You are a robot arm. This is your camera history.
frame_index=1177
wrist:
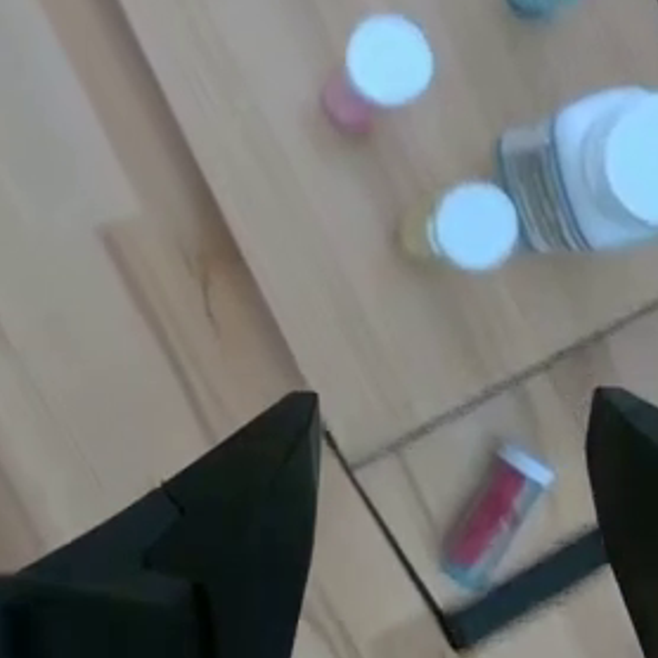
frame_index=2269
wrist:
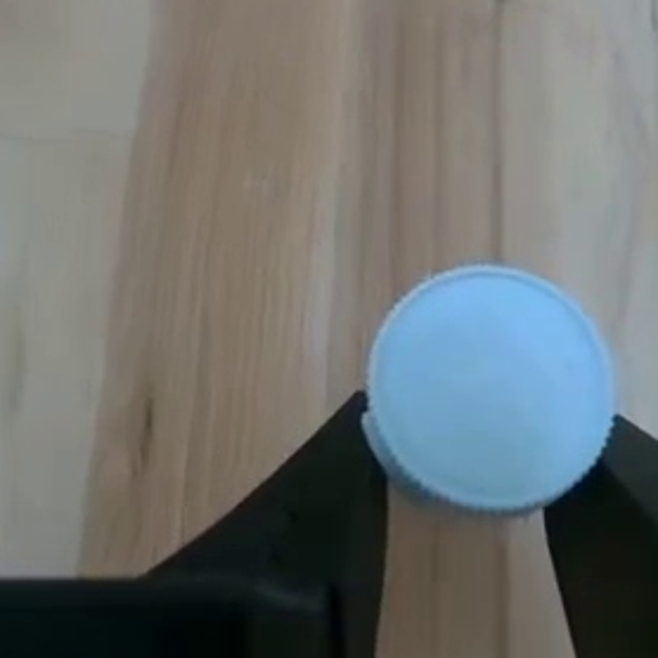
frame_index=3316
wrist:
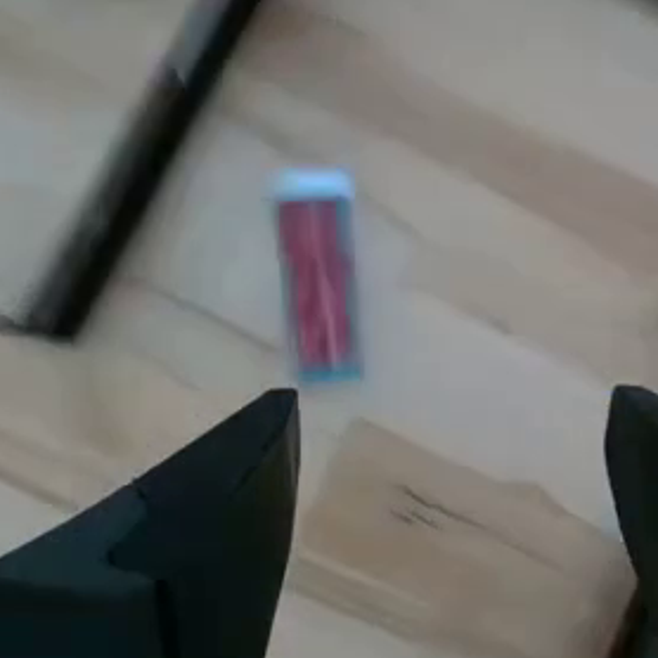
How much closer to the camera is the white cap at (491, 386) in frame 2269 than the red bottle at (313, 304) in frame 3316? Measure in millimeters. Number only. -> 162
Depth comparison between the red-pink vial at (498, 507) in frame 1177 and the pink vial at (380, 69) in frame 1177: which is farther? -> red-pink vial
